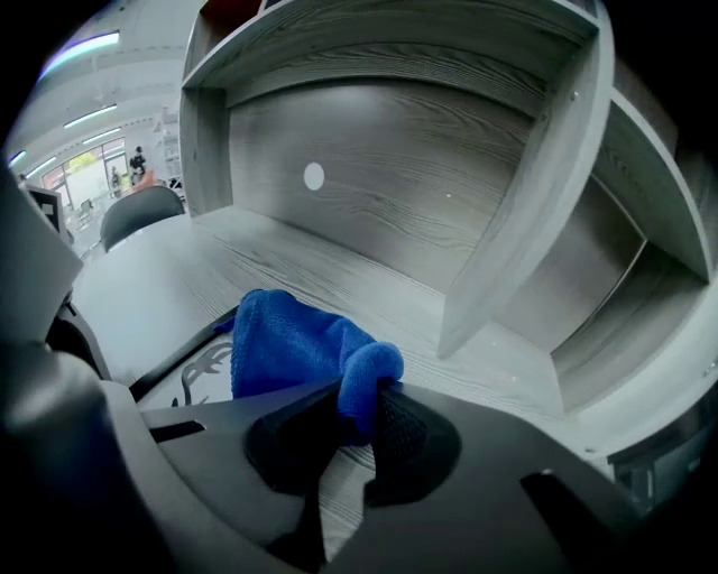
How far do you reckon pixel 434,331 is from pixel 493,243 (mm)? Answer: I'd say 124 mm.
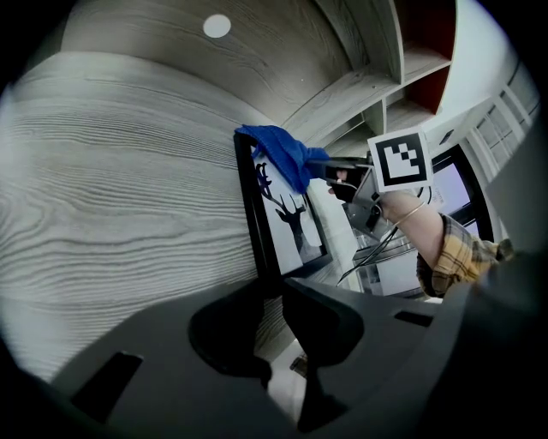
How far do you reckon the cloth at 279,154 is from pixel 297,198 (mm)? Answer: I'd say 71 mm.
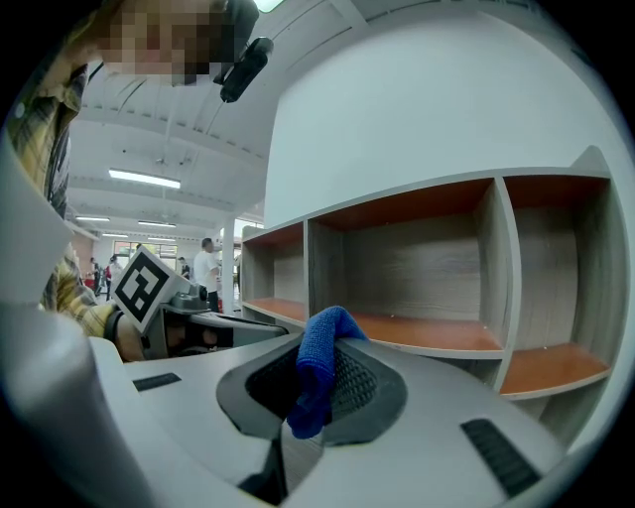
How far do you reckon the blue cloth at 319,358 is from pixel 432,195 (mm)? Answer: I'd say 242 mm.
